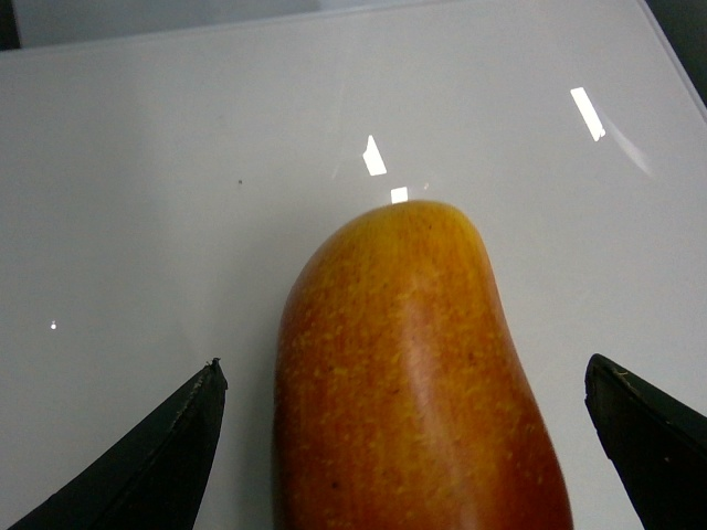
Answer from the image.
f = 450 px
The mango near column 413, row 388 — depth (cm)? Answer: 7.8 cm
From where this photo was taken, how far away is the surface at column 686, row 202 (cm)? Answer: 18.9 cm
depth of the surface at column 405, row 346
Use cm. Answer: 8.1 cm
